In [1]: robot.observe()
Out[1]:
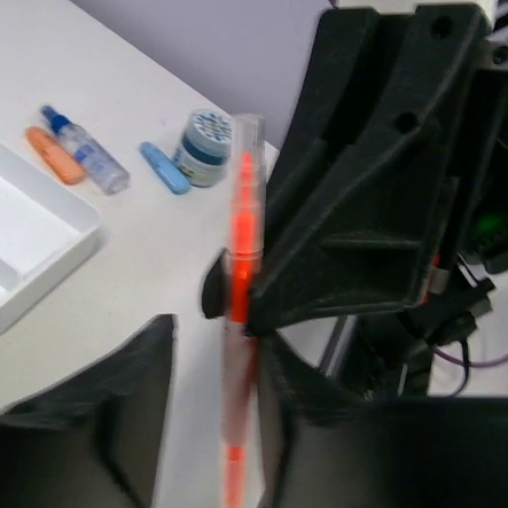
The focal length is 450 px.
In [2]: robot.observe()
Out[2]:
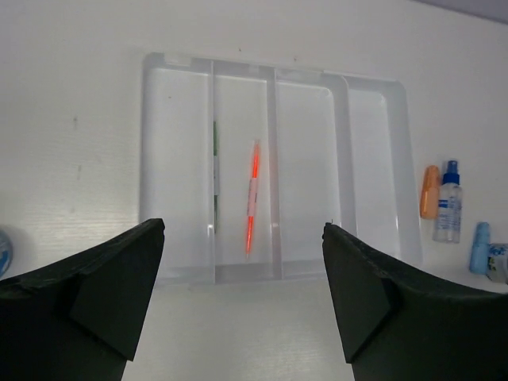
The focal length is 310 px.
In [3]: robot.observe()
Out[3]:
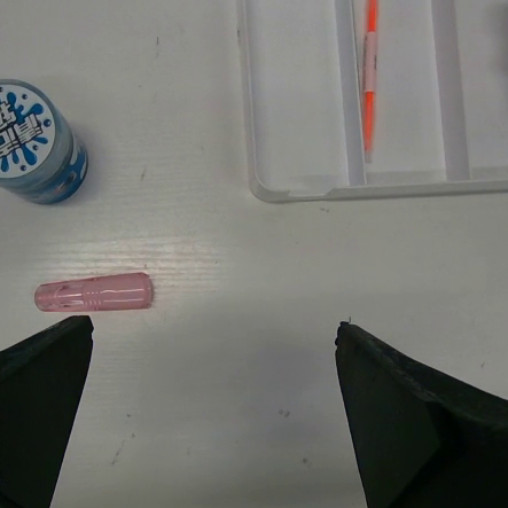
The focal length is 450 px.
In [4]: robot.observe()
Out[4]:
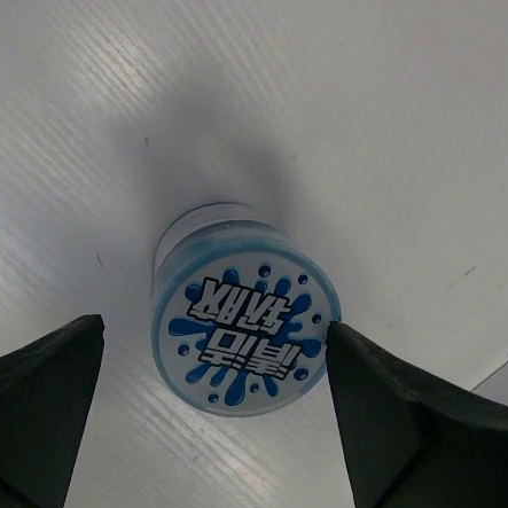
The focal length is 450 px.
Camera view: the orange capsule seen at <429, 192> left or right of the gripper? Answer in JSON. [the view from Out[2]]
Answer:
{"estimate": "right"}
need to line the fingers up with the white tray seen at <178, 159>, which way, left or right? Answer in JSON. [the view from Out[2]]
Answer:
{"estimate": "left"}
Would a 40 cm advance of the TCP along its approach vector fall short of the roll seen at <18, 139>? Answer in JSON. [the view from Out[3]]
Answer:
{"estimate": false}
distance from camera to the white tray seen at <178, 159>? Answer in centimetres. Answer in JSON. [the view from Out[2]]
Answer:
{"estimate_cm": 37.4}
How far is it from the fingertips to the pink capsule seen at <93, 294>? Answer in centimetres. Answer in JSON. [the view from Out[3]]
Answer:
{"estimate_cm": 20.4}
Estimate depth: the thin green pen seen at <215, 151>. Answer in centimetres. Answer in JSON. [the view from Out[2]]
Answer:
{"estimate_cm": 38.5}
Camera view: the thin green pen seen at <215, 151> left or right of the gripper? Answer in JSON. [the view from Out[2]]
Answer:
{"estimate": "left"}
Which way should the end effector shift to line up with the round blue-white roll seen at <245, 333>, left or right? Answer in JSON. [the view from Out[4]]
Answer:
{"estimate": "right"}
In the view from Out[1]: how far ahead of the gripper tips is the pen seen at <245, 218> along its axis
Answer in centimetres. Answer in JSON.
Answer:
{"estimate_cm": 0.9}
